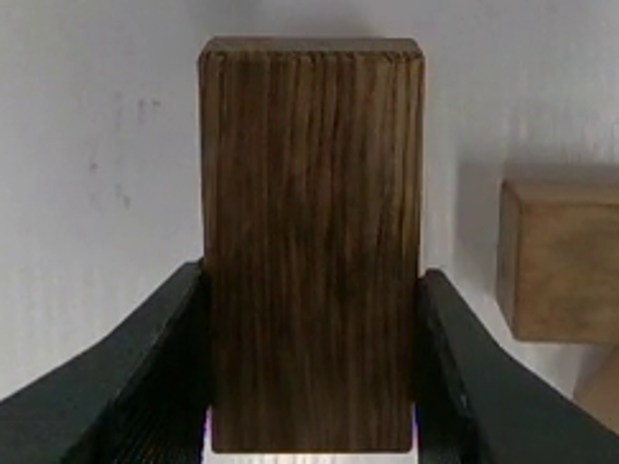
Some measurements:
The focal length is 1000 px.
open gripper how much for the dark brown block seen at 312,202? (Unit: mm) 29 millimeters.
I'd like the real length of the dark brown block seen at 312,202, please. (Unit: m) 0.059 meters.
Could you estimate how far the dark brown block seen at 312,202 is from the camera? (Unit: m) 0.135 meters.
